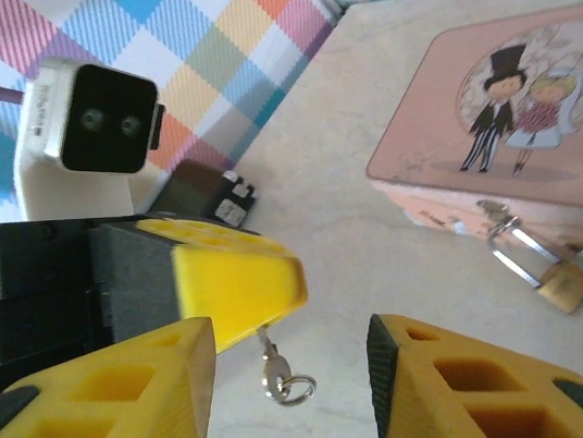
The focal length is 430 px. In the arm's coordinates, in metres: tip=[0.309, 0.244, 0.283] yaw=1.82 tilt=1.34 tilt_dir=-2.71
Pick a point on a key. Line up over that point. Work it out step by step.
Key: at (272, 355)
Spot straight below the gripper: below the image
Offset right in the image ≈ -0.035 m
Offset up in the image ≈ 0.019 m
Image right, in the arm's axes = (cos(yaw), sin(yaw)) = (cos(1.82), sin(1.82)) = (-0.247, 0.969)
Image up, in the arm's axes = (-sin(yaw), cos(yaw)) = (-0.969, -0.247)
Move = offset right * image right + offset up * image up = -0.035 * (-0.247, 0.969) + 0.019 * (-0.969, -0.247) = (-0.010, -0.039) m
Target = tip + move = (0.309, 0.244) + (-0.010, -0.039) = (0.299, 0.205) m
Length of the move = sqrt((-0.010)^2 + (-0.039)^2) = 0.040 m
Lined up before the move (within 0.02 m)? 0.040 >= 0.02, so no
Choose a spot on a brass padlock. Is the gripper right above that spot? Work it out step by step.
Brass padlock: at (563, 286)
Spot straight below the gripper: below the image
Offset right in the image ≈ 0.046 m
Offset up in the image ≈ 0.117 m
Image right, in the arm's axes = (cos(yaw), sin(yaw)) = (cos(1.82), sin(1.82)) = (-0.247, 0.969)
Image up, in the arm's axes = (-sin(yaw), cos(yaw)) = (-0.969, -0.247)
Move = offset right * image right + offset up * image up = 0.046 * (-0.247, 0.969) + 0.117 * (-0.969, -0.247) = (-0.125, 0.016) m
Target = tip + move = (0.309, 0.244) + (-0.125, 0.016) = (0.184, 0.260) m
Length of the move = sqrt((-0.125)^2 + 0.016^2) = 0.126 m
Lined up (within 0.02 m)? 0.126 >= 0.02, so no
